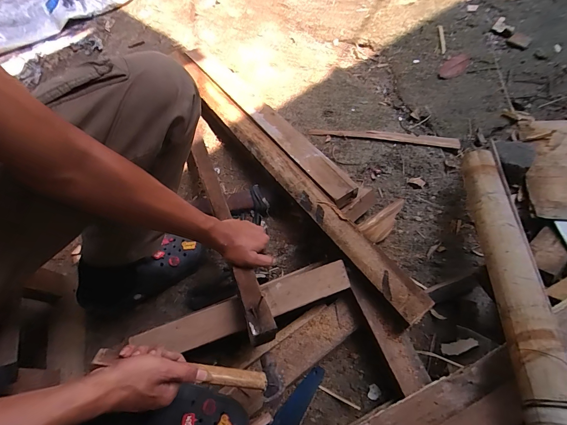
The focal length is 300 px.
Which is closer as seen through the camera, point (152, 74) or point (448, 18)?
point (152, 74)

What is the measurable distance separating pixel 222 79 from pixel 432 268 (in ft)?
2.478

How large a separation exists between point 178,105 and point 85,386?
1.112 ft

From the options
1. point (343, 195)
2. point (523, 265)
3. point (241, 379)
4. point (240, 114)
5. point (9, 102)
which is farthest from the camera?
point (240, 114)

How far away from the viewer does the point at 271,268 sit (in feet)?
2.209

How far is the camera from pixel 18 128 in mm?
254

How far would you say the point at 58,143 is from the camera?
28.2cm

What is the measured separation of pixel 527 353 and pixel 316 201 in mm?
399

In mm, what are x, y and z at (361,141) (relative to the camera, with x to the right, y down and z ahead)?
(207, -189, 808)

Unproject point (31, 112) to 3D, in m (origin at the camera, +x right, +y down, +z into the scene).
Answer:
(-0.210, -0.083, 0.254)

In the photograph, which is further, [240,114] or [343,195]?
[240,114]

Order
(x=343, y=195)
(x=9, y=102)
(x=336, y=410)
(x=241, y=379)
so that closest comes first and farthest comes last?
(x=9, y=102), (x=241, y=379), (x=336, y=410), (x=343, y=195)

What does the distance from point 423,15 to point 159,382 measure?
130.6 centimetres

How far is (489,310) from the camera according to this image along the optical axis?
23.51 inches

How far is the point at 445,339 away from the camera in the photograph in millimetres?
571

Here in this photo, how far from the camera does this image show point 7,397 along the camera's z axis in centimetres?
30.0

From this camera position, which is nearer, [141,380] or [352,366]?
[141,380]

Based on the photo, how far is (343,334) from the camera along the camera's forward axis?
22.08 inches

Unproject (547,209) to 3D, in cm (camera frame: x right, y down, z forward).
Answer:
(56.0, -0.6, 64.6)

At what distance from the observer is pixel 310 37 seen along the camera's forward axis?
41.11 inches

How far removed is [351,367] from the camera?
565mm

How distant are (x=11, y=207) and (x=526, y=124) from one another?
108.5 centimetres
